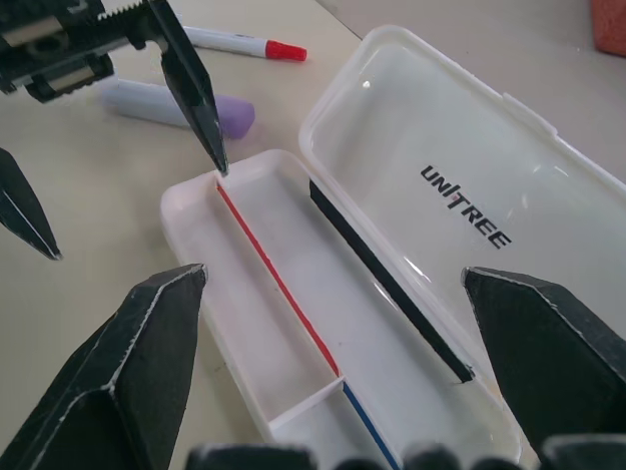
What's the distance to the spot at pixel 258,93 from the camera position, in millimeters? A rough figure will do.
Answer:
296
Camera-to-spot at pixel 361,375 range, in millimeters? A rough figure will do.
Answer:
180
Give me the direct distance from the spot at pixel 615,199 to the spot at pixel 258,93. (Unit: millimeters) A rough figure will do.
Answer:
233
